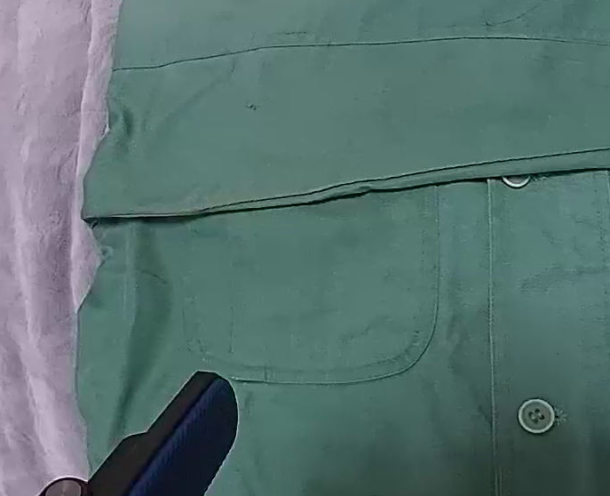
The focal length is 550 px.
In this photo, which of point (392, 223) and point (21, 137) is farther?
point (21, 137)

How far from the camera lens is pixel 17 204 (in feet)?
1.08

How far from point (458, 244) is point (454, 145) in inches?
1.73

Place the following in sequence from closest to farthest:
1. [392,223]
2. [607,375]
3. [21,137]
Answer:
[607,375] → [392,223] → [21,137]

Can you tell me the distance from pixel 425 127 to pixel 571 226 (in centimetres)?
7.7

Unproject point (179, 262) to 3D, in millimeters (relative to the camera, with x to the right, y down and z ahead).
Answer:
(-62, 8, 264)

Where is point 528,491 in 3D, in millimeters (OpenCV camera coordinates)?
(82, 98, 186)

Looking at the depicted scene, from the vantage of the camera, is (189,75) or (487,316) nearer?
(487,316)

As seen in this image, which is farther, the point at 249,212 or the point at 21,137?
the point at 21,137

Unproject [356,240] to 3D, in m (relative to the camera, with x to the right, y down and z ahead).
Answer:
(0.022, -0.003, 0.237)

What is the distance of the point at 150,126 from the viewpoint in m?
0.28

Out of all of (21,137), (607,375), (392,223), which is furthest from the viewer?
(21,137)

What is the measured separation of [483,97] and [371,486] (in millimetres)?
176

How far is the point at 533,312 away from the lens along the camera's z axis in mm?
205

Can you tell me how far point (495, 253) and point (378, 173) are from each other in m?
0.06

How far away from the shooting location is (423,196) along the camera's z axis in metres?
0.23

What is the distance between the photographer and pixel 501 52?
22.5 centimetres

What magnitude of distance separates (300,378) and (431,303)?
66 millimetres

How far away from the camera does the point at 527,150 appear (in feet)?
0.71

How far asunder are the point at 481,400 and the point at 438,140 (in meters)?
0.11

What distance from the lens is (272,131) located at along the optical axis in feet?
0.84

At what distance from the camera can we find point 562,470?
0.18 meters

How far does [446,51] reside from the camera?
23.4cm
